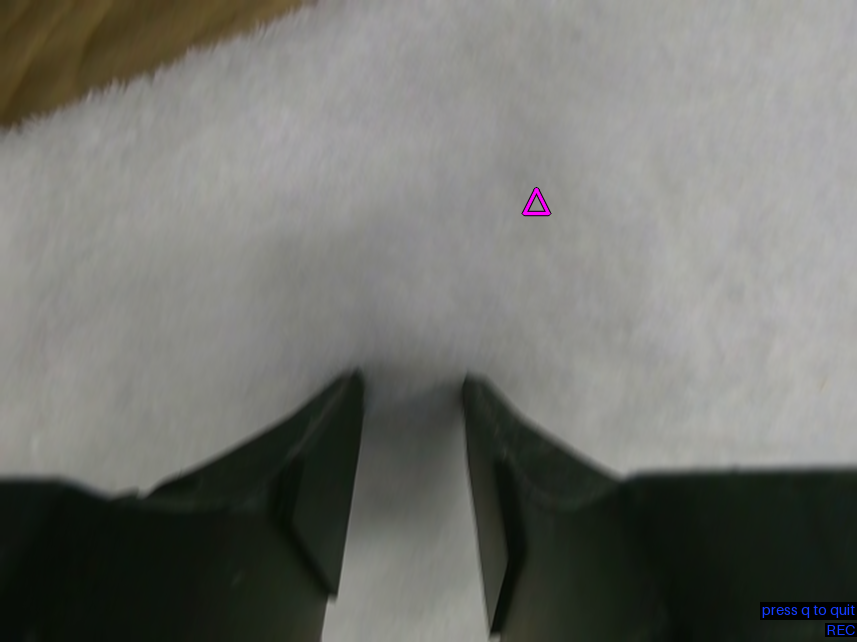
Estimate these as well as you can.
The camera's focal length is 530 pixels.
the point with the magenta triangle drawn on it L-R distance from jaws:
Right 3 cm.
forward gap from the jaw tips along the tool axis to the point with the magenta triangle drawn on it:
4 cm.
